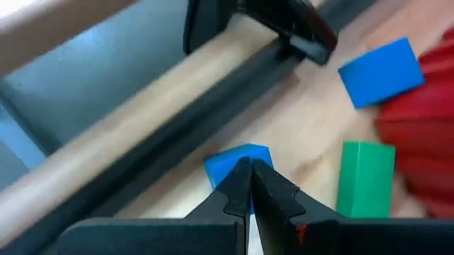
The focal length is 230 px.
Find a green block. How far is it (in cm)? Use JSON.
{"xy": [364, 192], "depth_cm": 14.5}
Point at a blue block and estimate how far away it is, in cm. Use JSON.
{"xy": [384, 73], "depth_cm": 14.4}
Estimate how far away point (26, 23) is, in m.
0.08
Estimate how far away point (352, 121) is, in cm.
15.7
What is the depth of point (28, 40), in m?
0.09
